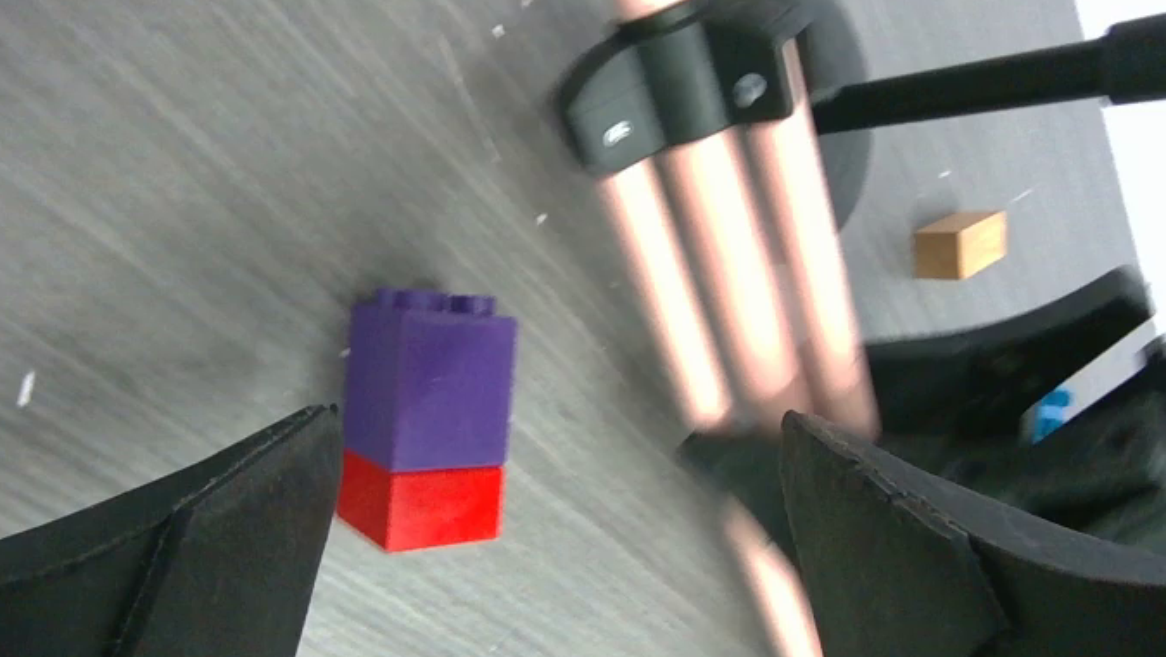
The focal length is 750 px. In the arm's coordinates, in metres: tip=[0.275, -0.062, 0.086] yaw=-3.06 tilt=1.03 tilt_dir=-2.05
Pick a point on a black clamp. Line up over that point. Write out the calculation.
Black clamp: pixel (681, 78)
Spot straight below the gripper: (449, 408)
Error right in the picture ≈ 0.046 m
Error up in the picture ≈ 0.079 m
Picture right, in the arm's axes = (cos(yaw), sin(yaw)) = (cos(-3.06), sin(-3.06)) = (-0.997, -0.082)
Picture up, in the arm's axes = (-sin(yaw), cos(yaw)) = (0.082, -0.997)
Move = error right × picture right + error up × picture up = 0.046 × (-0.997, -0.082) + 0.079 × (0.082, -0.997) = (-0.039, -0.083) m
Goal = tip + move = (0.275, -0.062) + (-0.039, -0.083) = (0.236, -0.145) m
Length of the move = √((-0.039)² + (-0.083)²) = 0.092 m
Lined up before the move (within 0.02 m)? 0.092 ≥ 0.02, so no
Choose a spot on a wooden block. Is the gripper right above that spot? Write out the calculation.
Wooden block: pixel (961, 242)
Spot straight below the gripper: (449, 408)
Error right in the picture ≈ 0.286 m
Error up in the picture ≈ 0.052 m
Picture right, in the arm's axes = (cos(yaw), sin(yaw)) = (cos(-3.06), sin(-3.06)) = (-0.997, -0.082)
Picture up, in the arm's axes = (-sin(yaw), cos(yaw)) = (0.082, -0.997)
Move = error right × picture right + error up × picture up = 0.286 × (-0.997, -0.082) + 0.052 × (0.082, -0.997) = (-0.281, -0.075) m
Goal = tip + move = (0.275, -0.062) + (-0.281, -0.075) = (-0.006, -0.137) m
Length of the move = √((-0.281)² + (-0.075)²) = 0.291 m
Lined up (within 0.02 m)? 0.291 ≥ 0.02, so no
